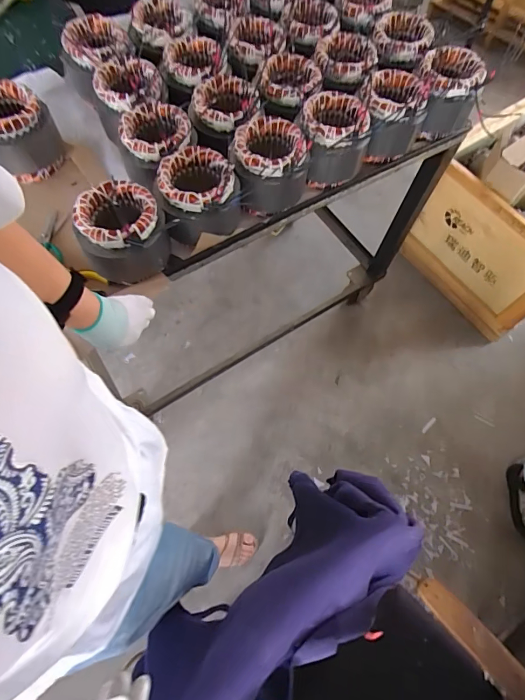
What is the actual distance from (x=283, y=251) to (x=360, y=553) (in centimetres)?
157.3

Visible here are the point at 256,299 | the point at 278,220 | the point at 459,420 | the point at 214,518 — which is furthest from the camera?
the point at 256,299

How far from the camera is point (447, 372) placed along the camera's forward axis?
1.66 meters

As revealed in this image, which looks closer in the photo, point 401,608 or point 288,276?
point 401,608

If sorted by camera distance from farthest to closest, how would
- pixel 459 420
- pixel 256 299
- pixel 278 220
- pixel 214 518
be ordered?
pixel 256 299 > pixel 459 420 > pixel 214 518 > pixel 278 220

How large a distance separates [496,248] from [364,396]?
0.72 metres

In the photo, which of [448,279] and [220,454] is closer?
[220,454]

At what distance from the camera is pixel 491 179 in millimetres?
1333

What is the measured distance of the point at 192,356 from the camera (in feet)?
5.37

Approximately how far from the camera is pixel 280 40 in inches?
34.40

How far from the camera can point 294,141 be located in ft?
2.44

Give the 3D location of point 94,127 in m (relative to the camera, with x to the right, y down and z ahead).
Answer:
(-0.412, -0.545, 0.952)

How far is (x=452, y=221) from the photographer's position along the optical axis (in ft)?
4.92

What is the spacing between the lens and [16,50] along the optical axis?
1223mm

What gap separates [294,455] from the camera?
4.922 feet

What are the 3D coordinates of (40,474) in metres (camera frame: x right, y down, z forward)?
(-0.141, 0.079, 0.247)

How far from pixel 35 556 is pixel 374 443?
1420 mm

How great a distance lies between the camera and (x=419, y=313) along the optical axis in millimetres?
1811

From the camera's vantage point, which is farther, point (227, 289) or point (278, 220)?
point (227, 289)

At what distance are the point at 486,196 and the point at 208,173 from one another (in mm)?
1060

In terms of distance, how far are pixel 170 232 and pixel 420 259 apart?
1.36 m

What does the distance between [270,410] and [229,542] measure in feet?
1.62

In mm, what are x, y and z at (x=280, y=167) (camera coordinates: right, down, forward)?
(32, -329, 704)
